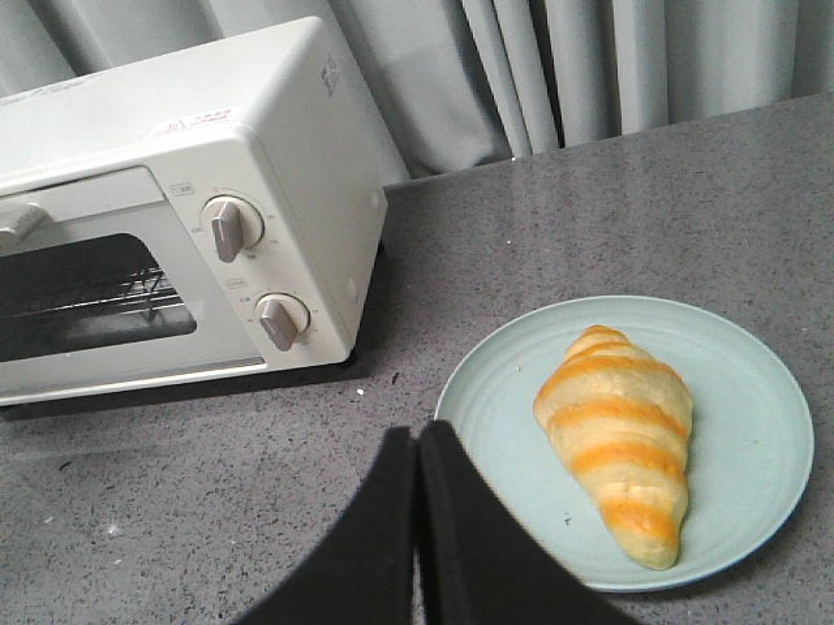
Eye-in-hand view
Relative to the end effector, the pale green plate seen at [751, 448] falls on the right.
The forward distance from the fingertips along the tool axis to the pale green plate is 194 millimeters.
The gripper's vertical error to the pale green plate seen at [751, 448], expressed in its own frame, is 126 millimeters down.
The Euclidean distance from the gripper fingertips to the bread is 243 millimeters.
